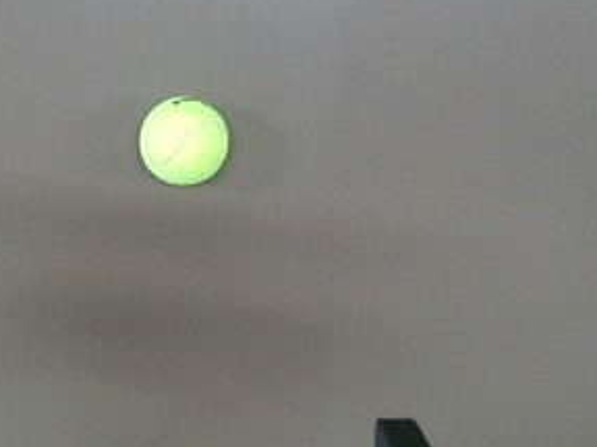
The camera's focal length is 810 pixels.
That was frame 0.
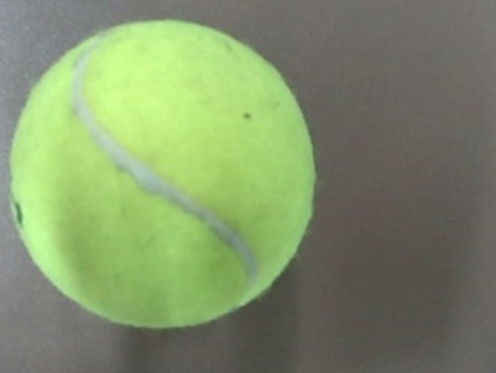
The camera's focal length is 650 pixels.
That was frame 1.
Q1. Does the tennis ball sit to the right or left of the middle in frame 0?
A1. left

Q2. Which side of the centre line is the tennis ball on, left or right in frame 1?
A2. left

